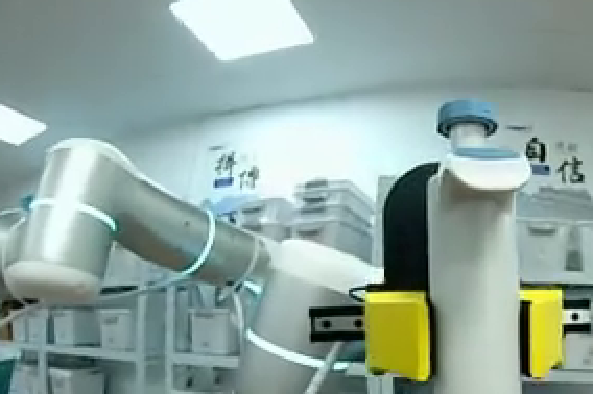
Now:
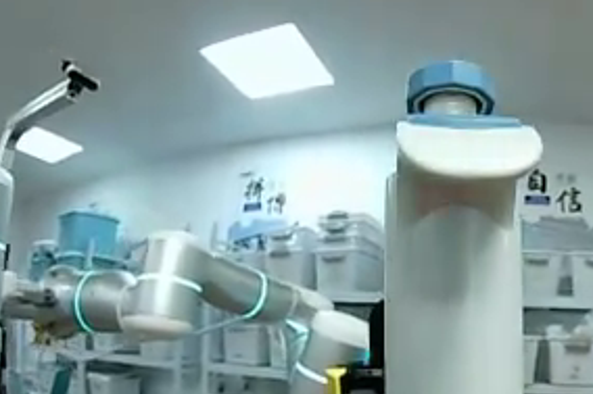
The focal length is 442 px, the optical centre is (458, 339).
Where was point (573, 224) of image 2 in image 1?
[575, 195]
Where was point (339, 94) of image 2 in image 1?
[322, 56]
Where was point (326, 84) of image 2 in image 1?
[307, 43]
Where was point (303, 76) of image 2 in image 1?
[281, 35]
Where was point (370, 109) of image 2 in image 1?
[357, 74]
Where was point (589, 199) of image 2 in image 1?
[592, 169]
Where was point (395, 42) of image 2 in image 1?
out of view
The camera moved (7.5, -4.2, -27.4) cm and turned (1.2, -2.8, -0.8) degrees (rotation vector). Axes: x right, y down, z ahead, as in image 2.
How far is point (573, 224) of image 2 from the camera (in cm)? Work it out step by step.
Match in image 1: (575, 195)
Lens distortion: too large to triangulate
Depth ~ 259.5 cm
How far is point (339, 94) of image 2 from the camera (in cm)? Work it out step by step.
Match in image 1: (322, 56)
Lens distortion: too large to triangulate
Depth ~ 237.4 cm
